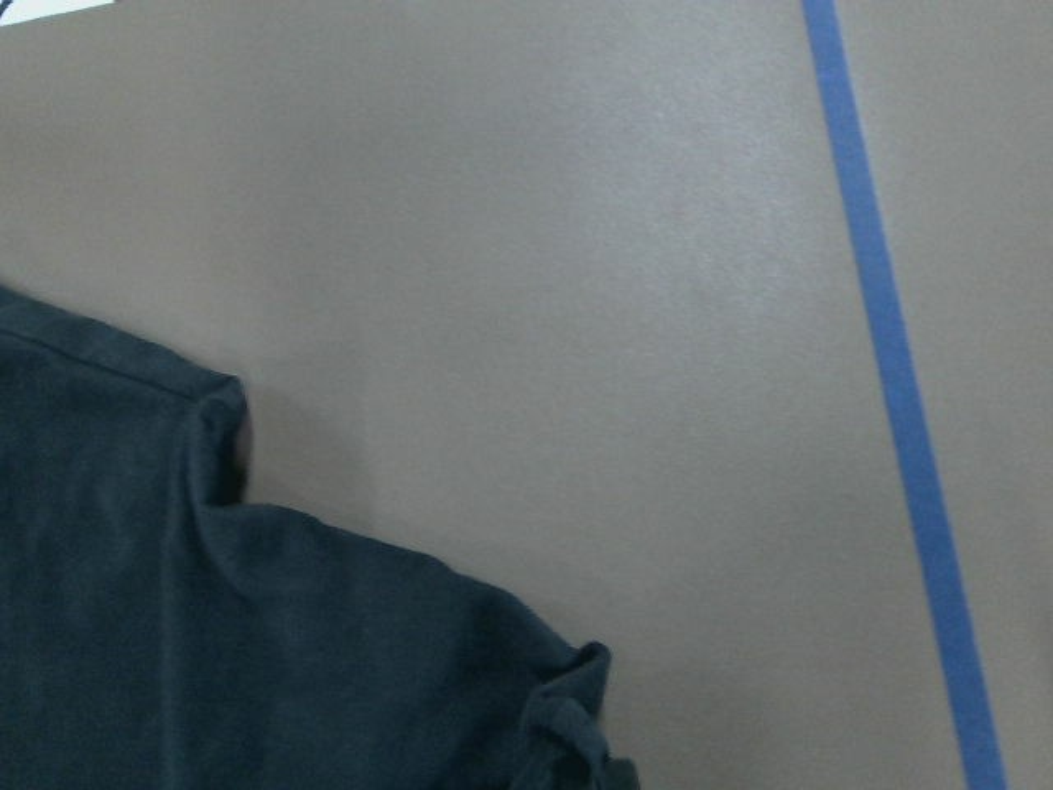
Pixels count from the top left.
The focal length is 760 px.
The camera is 0.230 metres above the work surface.
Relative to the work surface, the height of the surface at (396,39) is 0.000 metres.
